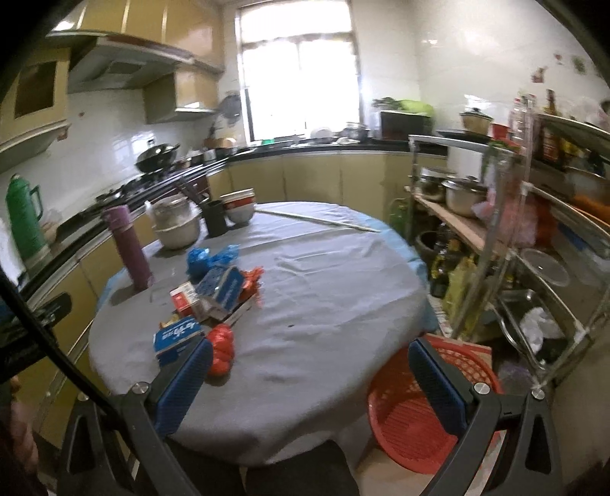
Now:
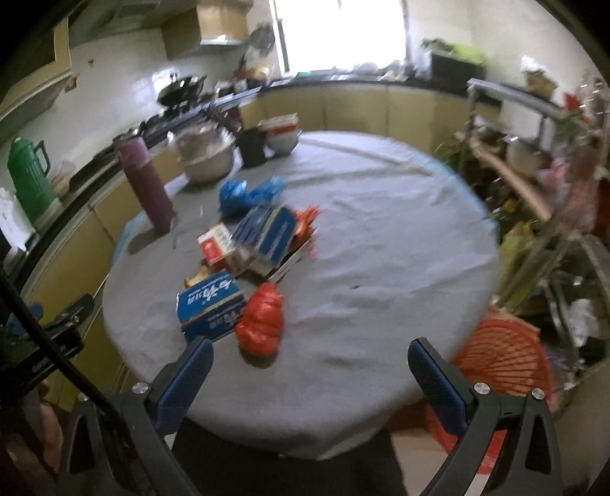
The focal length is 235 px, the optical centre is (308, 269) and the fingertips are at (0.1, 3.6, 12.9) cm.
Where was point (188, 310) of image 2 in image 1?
[163, 343]
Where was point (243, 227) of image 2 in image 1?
[204, 283]
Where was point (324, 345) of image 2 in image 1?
[265, 368]
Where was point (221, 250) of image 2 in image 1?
[188, 301]
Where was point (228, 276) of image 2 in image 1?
[193, 319]
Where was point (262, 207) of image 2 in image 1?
[219, 267]
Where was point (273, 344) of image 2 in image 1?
[225, 366]
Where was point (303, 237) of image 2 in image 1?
[250, 291]
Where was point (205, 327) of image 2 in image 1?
[175, 356]
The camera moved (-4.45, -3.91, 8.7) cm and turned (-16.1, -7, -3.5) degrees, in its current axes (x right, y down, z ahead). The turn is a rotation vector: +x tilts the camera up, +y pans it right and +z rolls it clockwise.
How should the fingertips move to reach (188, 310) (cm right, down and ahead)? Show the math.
In image 1: (163, 343)
Lens distortion: too large to triangulate
Depth by eye ≈ 25.9 cm
Right of the camera ≈ -14.8 cm
Down from the camera ≈ 5.1 cm
From the fingertips = (right, down, depth) - fingertips = (-14.8, 5.1, 25.9) - (0.1, 3.6, 12.9) = (-14.9, 1.5, 13.0) cm
Is that point where the fingertips would close? no
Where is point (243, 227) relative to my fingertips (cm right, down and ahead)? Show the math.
In image 1: (204, 283)
Lens distortion: too large to triangulate
Depth by eye ≈ 30.5 cm
Right of the camera ≈ -8.8 cm
Down from the camera ≈ -5.6 cm
From the fingertips = (right, down, depth) - fingertips = (-8.8, -5.6, 30.5) - (0.1, 3.6, 12.9) = (-8.9, -9.2, 17.6) cm
Is that point where the fingertips would close? no
